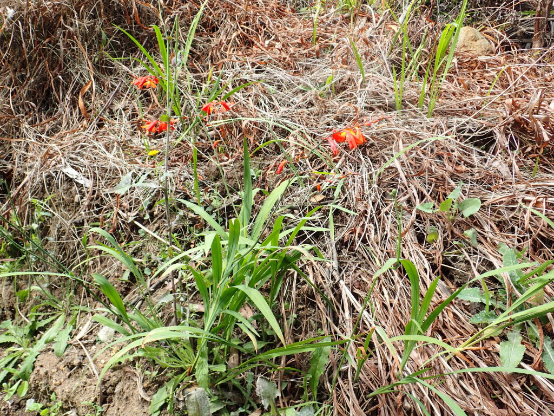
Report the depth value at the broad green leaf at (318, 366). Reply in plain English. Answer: I'd say 86.9cm.
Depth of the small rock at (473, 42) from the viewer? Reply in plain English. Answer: Maybe 140.1cm.
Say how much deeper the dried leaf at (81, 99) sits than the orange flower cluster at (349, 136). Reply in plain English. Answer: Looks like 28.0cm.
